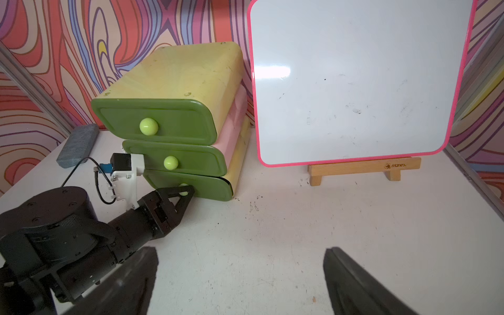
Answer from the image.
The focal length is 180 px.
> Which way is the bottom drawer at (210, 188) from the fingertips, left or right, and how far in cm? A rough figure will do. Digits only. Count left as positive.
+7
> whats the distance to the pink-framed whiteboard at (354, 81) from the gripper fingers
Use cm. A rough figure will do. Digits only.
34
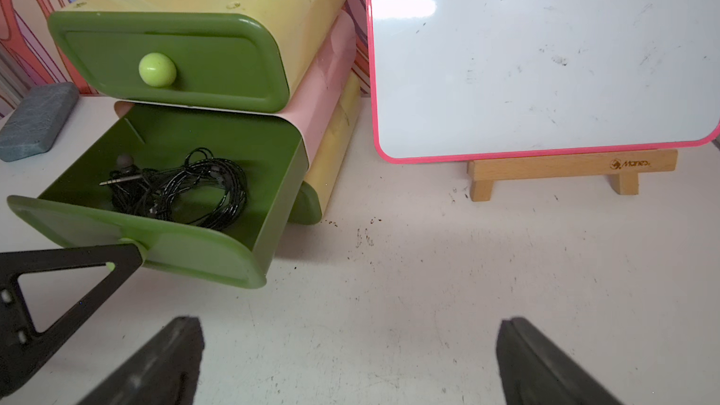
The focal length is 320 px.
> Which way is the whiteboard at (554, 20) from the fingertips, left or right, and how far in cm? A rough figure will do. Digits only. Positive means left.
-19
